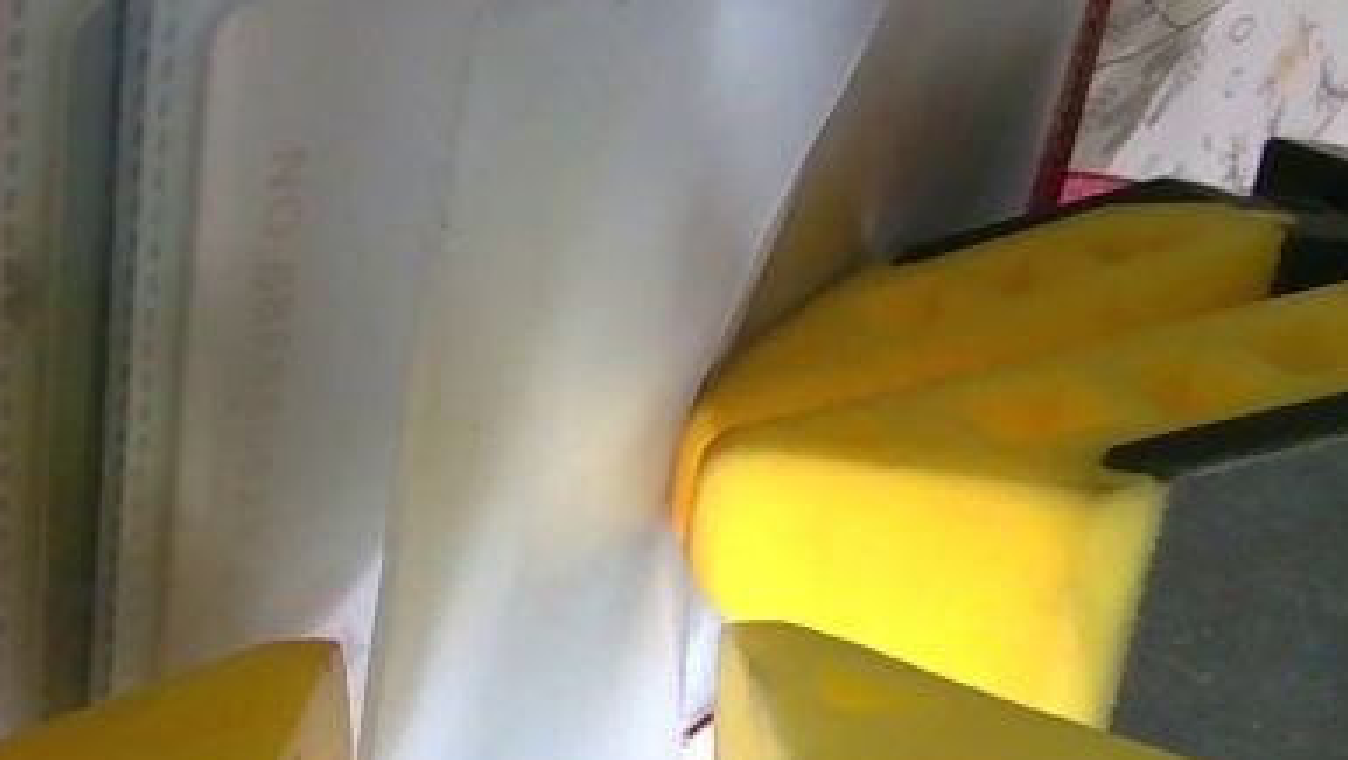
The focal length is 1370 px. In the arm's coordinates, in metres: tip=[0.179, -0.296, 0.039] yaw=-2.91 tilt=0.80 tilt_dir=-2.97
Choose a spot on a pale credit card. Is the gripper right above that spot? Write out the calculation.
Pale credit card: at (295, 281)
Where the gripper would land: (351, 559)
Offset right in the picture ≈ -0.003 m
Offset up in the picture ≈ 0.026 m
Picture right, in the arm's axes = (cos(yaw), sin(yaw)) = (cos(-2.91), sin(-2.91)) = (-0.973, -0.230)
Picture up, in the arm's axes = (-sin(yaw), cos(yaw)) = (0.230, -0.973)
Move = offset right × picture right + offset up × picture up = -0.003 × (-0.973, -0.230) + 0.026 × (0.230, -0.973) = (0.009, -0.025) m
New position = tip + move = (0.179, -0.296) + (0.009, -0.025) = (0.188, -0.321) m
Length of the move = √(0.009² + (-0.025)²) = 0.027 m
Lined up (within 0.02 m)? 0.027 ≥ 0.02, so no
